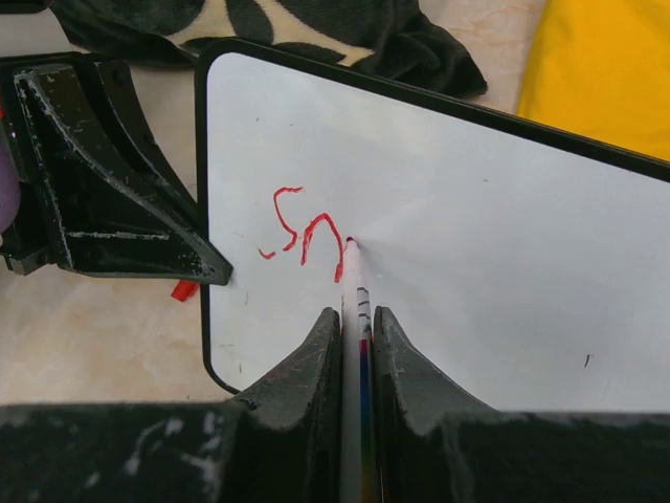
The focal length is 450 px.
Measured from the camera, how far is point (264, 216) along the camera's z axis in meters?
0.22

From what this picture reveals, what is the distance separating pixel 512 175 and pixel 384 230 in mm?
57

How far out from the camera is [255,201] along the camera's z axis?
0.21 metres

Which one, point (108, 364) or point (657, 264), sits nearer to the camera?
point (657, 264)

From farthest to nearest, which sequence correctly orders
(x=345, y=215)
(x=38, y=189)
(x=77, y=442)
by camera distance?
(x=38, y=189) > (x=345, y=215) > (x=77, y=442)

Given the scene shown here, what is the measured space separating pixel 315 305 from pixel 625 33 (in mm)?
320

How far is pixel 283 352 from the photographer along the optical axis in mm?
262

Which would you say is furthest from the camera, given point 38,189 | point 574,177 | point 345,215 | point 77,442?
point 38,189

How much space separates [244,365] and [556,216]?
20.0 cm

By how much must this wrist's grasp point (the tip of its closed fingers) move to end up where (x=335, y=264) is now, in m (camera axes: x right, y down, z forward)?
(-0.008, -0.015, 0.065)

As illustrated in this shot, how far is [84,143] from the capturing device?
0.694ft

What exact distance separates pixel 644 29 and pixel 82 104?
38.5 cm

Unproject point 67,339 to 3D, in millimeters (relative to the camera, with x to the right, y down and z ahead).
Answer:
(-198, 65, 352)

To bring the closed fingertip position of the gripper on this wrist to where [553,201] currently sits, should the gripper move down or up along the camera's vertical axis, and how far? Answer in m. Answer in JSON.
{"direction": "up", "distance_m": 0.040}

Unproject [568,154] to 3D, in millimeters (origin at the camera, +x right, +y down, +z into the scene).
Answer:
(80, -33, 148)

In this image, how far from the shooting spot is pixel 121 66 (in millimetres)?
236

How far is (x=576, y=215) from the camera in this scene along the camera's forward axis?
0.514ft

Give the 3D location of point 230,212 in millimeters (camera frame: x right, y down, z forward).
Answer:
(-50, -19, 224)

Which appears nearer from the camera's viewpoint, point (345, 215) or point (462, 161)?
point (462, 161)

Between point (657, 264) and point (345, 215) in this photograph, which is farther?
point (345, 215)

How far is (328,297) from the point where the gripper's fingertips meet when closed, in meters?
0.08

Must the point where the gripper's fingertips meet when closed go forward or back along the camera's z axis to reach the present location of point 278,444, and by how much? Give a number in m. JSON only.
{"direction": "back", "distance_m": 0.108}

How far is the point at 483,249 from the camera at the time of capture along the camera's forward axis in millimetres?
178

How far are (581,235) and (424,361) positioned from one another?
0.330ft

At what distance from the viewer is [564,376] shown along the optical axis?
192mm

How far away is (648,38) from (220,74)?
1.087ft

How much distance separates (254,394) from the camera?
76 millimetres
